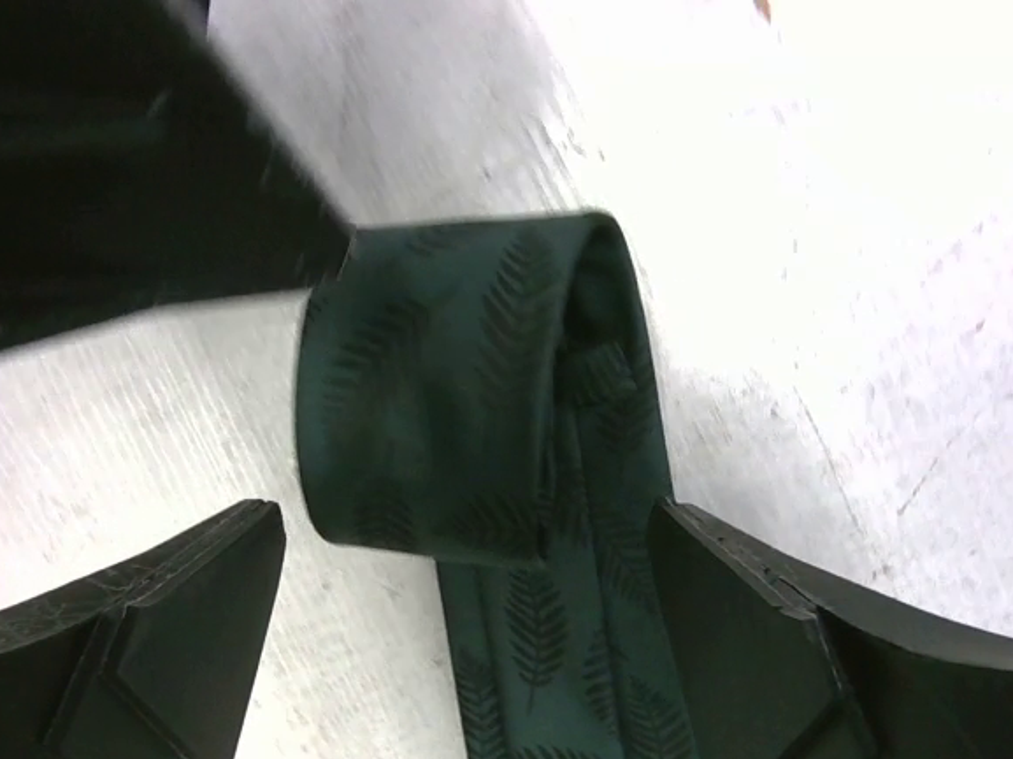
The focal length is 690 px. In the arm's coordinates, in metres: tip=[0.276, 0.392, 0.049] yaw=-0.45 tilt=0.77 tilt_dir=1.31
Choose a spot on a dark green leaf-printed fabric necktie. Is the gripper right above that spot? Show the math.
Dark green leaf-printed fabric necktie: at (478, 413)
Going straight down, the gripper lands at: (451, 506)
Error right in the image: about 0.007 m
Error up in the image: about 0.021 m
Image right, in the arm's axes = (cos(yaw), sin(yaw)) = (cos(-0.45), sin(-0.45)) = (0.900, -0.435)
Image up, in the arm's axes = (-sin(yaw), cos(yaw)) = (0.435, 0.900)
Move = error right * image right + error up * image up = 0.007 * (0.900, -0.435) + 0.021 * (0.435, 0.900) = (0.015, 0.016) m
New position = tip + move = (0.276, 0.392) + (0.015, 0.016) = (0.291, 0.408) m
Length of the move = sqrt(0.015^2 + 0.016^2) = 0.022 m
Lined up (within 0.02 m)? 0.022 >= 0.02, so no
